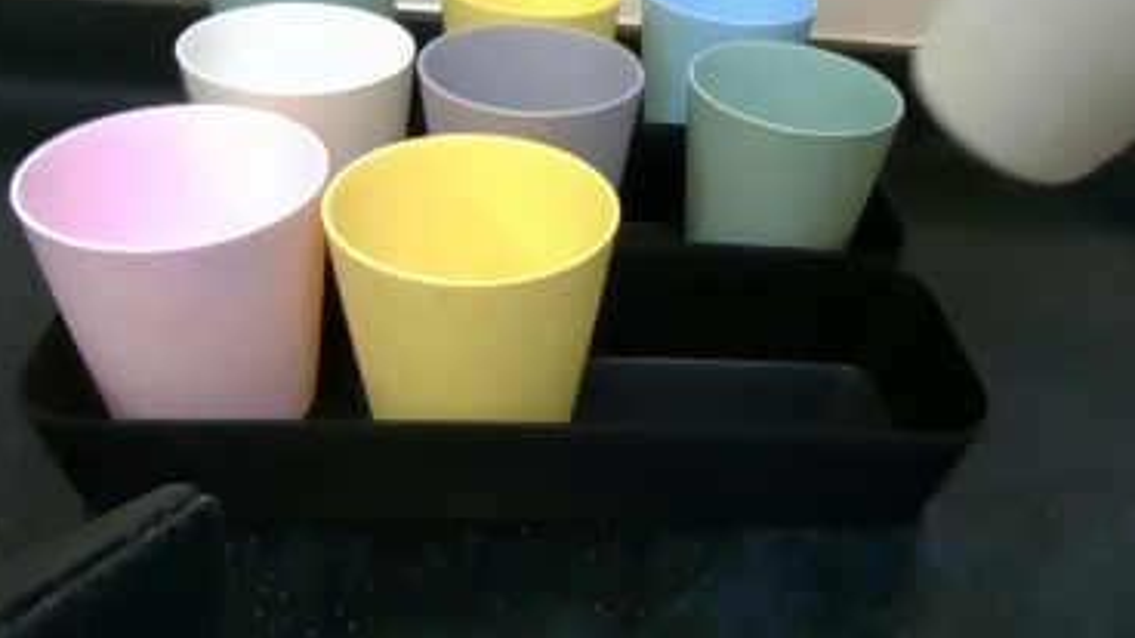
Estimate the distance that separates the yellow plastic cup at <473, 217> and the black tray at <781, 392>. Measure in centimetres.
12.4 cm.
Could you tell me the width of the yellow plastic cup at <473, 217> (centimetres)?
6.8 cm.
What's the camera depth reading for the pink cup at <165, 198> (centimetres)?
30.0 cm.
